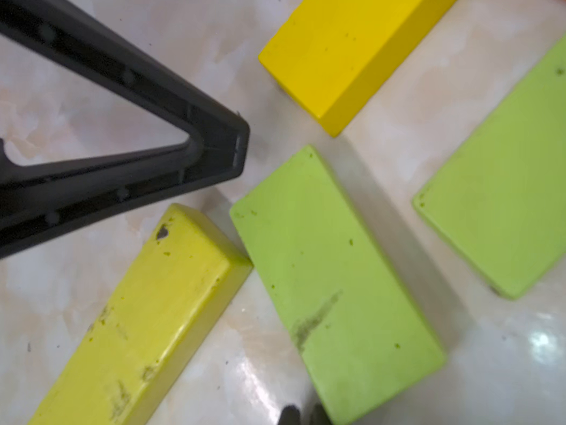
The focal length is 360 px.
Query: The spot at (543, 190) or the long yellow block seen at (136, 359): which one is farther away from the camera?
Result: The long yellow block seen at (136, 359).
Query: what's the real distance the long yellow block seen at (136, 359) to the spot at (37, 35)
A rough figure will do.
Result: 8 cm.
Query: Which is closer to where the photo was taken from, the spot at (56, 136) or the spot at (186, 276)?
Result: The spot at (186, 276).
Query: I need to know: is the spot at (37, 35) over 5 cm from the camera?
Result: Yes.
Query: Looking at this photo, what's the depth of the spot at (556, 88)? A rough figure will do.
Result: 7 cm.
